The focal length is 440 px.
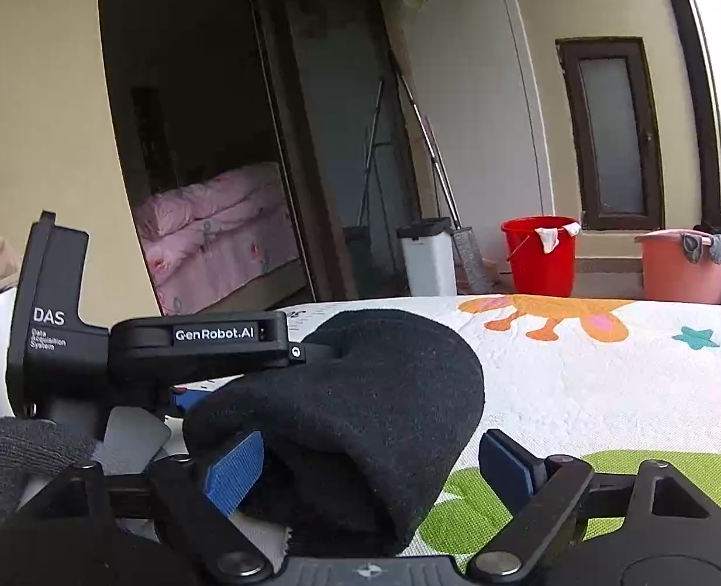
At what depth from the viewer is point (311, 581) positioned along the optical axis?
0.05 m

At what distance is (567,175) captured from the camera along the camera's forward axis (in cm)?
193.7

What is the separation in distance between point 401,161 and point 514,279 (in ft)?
2.84

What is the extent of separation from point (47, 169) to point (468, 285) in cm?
173.1

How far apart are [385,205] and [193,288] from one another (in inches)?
42.09

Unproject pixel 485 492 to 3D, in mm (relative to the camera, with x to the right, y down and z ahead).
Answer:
(67, 106, 210)

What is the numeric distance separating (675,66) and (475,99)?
3.454ft

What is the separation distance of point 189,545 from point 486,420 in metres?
0.24

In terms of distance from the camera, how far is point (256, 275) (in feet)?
6.85

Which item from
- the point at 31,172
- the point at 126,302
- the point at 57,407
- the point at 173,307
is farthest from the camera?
the point at 173,307

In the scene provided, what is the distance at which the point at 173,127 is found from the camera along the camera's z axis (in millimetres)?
2471

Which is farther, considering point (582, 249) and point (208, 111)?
point (208, 111)

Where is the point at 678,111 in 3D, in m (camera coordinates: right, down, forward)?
(1.487, -0.905, 1.525)

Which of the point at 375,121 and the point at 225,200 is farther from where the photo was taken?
the point at 375,121

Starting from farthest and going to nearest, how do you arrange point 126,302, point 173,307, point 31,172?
1. point 173,307
2. point 126,302
3. point 31,172

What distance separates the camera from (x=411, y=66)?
203.5cm

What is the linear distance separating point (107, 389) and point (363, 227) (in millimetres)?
1980

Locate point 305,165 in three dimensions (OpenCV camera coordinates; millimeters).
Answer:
(-196, -459, 1510)

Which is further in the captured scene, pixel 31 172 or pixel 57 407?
pixel 31 172

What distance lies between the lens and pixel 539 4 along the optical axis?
1.66m

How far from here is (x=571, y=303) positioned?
41.8 cm

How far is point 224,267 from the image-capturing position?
74.83 inches

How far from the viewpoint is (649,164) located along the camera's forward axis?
1.70 metres
